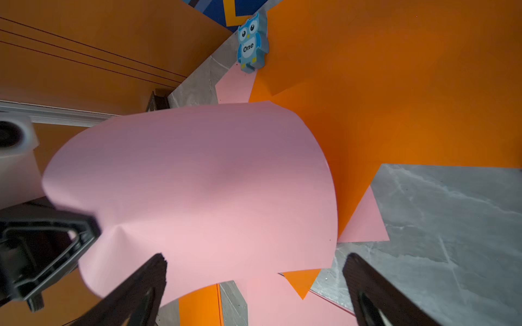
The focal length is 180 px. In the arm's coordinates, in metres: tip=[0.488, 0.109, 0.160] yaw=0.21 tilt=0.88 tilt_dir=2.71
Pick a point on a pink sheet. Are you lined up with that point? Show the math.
Pink sheet: pixel (204, 185)
Where the gripper would land if lowered vertically: (323, 225)
Gap right in the picture ≈ -0.060 m
Gap up in the picture ≈ 0.032 m
Picture right, in the arm's axes = (cos(yaw), sin(yaw)) = (cos(0.21), sin(0.21)) = (0.978, 0.208)
Picture up, in the arm's axes = (-sin(yaw), cos(yaw)) = (-0.208, 0.978)
Move = gap right × picture right + gap up × picture up = -0.060 × (0.978, 0.208) + 0.032 × (-0.208, 0.978) = (-0.065, 0.019) m
New position = tip + move = (0.488, 0.109) + (-0.065, 0.019) = (0.423, 0.128) m
Length of the move = √((-0.065)² + 0.019²) = 0.068 m
Lined up (within 0.02 m)? 0.068 ≥ 0.02, so no
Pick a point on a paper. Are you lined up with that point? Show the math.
Paper: pixel (276, 306)
Where the gripper would land if lowered vertically: (323, 225)
Gap right in the picture ≈ -0.104 m
Gap up in the picture ≈ -0.151 m
Picture right, in the arm's axes = (cos(yaw), sin(yaw)) = (cos(0.21), sin(0.21)) = (0.978, 0.208)
Picture up, in the arm's axes = (-sin(yaw), cos(yaw)) = (-0.208, 0.978)
Move = gap right × picture right + gap up × picture up = -0.104 × (0.978, 0.208) + (-0.151) × (-0.208, 0.978) = (-0.070, -0.169) m
New position = tip + move = (0.488, 0.109) + (-0.070, -0.169) = (0.418, -0.060) m
Length of the move = √((-0.070)² + (-0.169)²) = 0.183 m
Lined up (within 0.02 m)? 0.183 ≥ 0.02, so no
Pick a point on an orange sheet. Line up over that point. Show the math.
Orange sheet: pixel (397, 77)
Where the gripper would land if lowered vertically: (323, 225)
Gap right in the picture ≈ 0.042 m
Gap up in the picture ≈ 0.124 m
Picture right, in the arm's axes = (cos(yaw), sin(yaw)) = (cos(0.21), sin(0.21)) = (0.978, 0.208)
Picture up, in the arm's axes = (-sin(yaw), cos(yaw)) = (-0.208, 0.978)
Move = gap right × picture right + gap up × picture up = 0.042 × (0.978, 0.208) + 0.124 × (-0.208, 0.978) = (0.015, 0.130) m
New position = tip + move = (0.488, 0.109) + (0.015, 0.130) = (0.503, 0.239) m
Length of the move = √(0.015² + 0.130²) = 0.131 m
Lined up to begin with (within 0.02 m)? 0.131 ≥ 0.02, so no
